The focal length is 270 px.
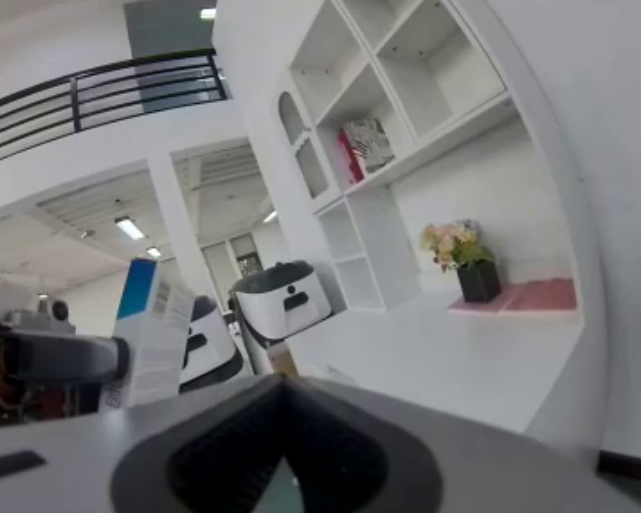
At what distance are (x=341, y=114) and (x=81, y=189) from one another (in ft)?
9.80

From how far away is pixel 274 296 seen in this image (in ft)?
5.24

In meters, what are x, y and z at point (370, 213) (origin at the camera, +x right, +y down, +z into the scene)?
(0.206, -0.178, 1.120)

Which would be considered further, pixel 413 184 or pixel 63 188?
pixel 63 188

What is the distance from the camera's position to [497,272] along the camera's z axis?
0.86 m

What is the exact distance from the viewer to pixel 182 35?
277.4cm

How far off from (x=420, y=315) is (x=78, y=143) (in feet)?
9.49

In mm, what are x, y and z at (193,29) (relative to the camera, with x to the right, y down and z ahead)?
(-1706, -3179, 2874)

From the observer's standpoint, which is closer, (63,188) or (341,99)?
(341,99)

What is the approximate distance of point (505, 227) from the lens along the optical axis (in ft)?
2.63

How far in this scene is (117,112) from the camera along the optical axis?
2.12 metres

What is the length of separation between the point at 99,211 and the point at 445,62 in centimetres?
404.1

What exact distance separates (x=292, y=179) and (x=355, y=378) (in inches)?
60.94

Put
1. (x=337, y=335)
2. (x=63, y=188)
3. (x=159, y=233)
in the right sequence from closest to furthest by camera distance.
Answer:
(x=337, y=335) → (x=63, y=188) → (x=159, y=233)

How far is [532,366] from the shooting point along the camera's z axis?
1.448 feet

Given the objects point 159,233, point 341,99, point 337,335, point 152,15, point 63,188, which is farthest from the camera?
point 159,233

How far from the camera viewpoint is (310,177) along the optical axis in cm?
126.0

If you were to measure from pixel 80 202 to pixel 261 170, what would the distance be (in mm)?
2337

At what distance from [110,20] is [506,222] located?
445.1cm

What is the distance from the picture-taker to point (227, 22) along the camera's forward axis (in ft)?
6.41

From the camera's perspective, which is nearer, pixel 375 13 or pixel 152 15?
pixel 375 13

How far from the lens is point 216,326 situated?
1496mm

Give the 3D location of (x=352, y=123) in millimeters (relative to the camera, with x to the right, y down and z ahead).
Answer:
(131, -527, 1017)
